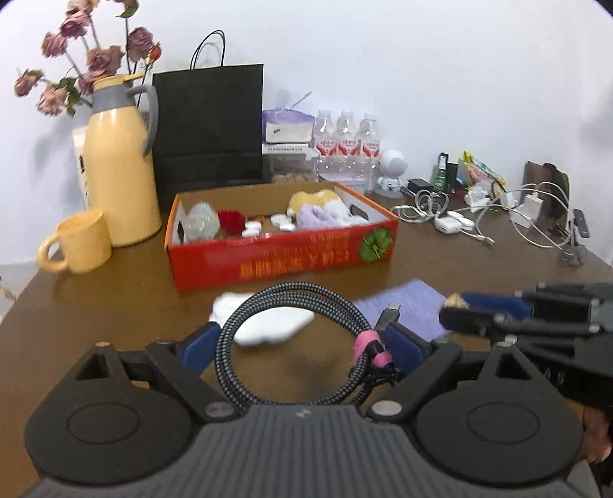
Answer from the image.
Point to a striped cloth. I'd need a view that shows the striped cloth, and this one doesn't.
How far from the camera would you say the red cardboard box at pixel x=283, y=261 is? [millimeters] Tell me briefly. The camera is separated from the red cardboard box at pixel x=283, y=261 by 373 mm.
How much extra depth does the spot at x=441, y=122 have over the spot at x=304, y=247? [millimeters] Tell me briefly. The extra depth of the spot at x=441, y=122 over the spot at x=304, y=247 is 374 mm.
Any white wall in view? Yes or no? Yes
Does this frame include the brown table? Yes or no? Yes
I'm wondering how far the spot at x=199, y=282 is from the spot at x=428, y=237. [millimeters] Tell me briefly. distance from the spot at x=428, y=237 to the spot at x=199, y=282 is roughly 433 mm
